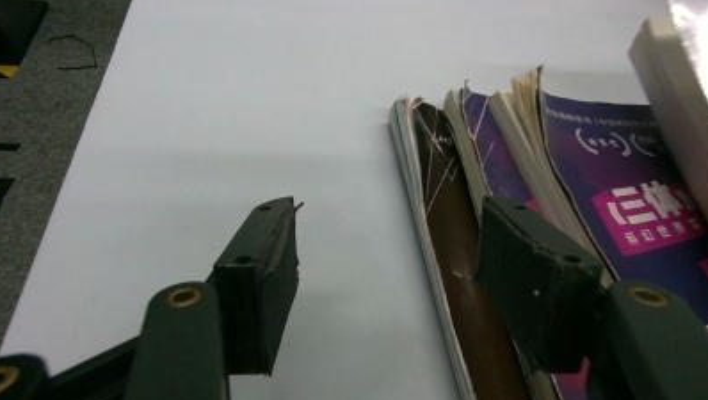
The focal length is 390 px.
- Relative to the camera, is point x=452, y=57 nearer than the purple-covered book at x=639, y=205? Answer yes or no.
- no
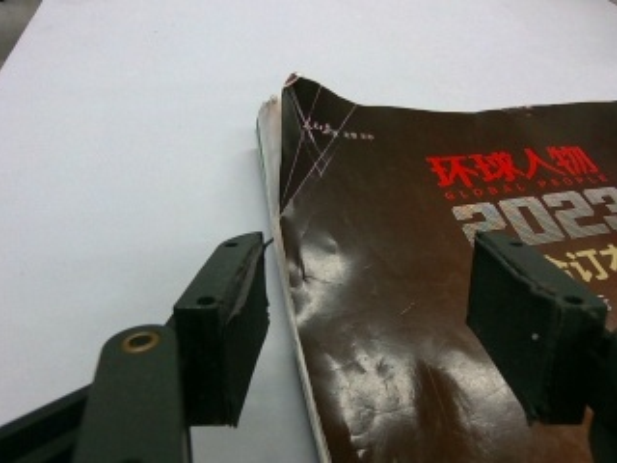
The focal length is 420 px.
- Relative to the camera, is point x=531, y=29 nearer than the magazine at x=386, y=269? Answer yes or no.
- no
